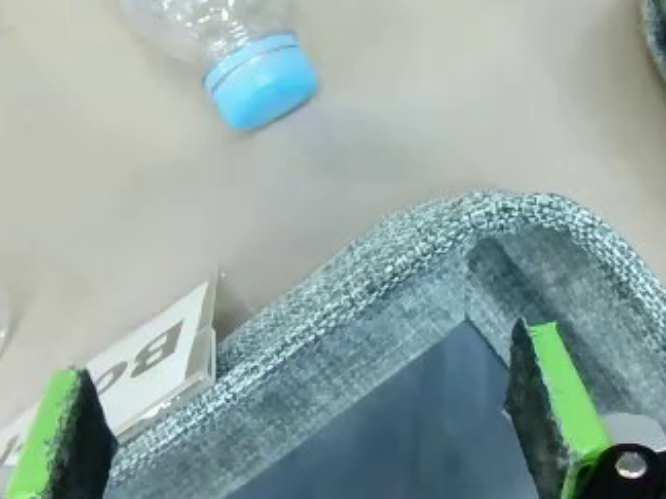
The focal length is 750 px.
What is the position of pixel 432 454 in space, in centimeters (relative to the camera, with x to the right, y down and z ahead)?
(3.4, 6.9, 24.4)

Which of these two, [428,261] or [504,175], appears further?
[504,175]

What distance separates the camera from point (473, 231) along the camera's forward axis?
174mm

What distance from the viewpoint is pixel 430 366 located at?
0.799 ft

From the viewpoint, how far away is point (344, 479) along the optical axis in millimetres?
247

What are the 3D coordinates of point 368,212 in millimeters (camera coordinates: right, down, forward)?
(12, -12, 248)

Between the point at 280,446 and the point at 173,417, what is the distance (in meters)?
0.078

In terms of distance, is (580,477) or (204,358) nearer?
(580,477)

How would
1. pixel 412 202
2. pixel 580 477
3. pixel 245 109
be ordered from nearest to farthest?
pixel 580 477, pixel 245 109, pixel 412 202

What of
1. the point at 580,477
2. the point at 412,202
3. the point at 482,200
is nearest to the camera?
the point at 580,477

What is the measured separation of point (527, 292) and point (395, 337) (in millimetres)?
45

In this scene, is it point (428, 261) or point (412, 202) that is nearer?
point (428, 261)

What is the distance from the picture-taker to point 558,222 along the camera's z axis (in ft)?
0.548

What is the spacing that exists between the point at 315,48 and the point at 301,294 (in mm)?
97

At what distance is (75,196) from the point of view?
255 millimetres

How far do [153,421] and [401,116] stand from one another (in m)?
0.131

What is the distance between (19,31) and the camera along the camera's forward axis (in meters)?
0.256

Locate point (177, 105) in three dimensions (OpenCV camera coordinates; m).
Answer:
(-0.054, -0.050, 0.252)

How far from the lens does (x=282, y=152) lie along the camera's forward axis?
25.0 cm

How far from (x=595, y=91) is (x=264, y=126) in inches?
4.52

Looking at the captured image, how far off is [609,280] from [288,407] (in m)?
0.116

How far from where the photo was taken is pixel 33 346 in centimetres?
25.7

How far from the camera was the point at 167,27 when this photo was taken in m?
0.222
